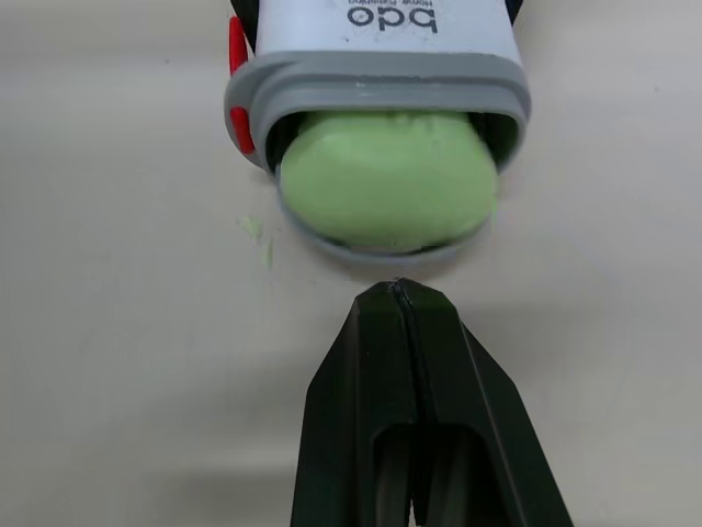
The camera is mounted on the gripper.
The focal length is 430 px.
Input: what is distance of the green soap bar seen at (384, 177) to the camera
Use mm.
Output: 94
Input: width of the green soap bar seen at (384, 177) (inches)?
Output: 1.3
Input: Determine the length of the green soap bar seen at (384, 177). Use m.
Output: 0.051
